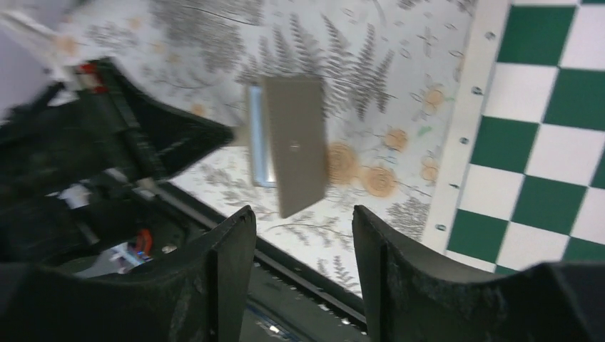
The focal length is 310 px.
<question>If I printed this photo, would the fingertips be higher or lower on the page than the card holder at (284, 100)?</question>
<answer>The fingertips are lower in the photo.</answer>
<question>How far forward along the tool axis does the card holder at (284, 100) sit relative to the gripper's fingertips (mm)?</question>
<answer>Around 124 mm to go.</answer>
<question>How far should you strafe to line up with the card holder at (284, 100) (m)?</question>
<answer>From here, 0.016 m to the left.</answer>
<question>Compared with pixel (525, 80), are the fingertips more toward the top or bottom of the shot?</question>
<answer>The fingertips are closer to the bottom edge than pixel (525, 80).</answer>
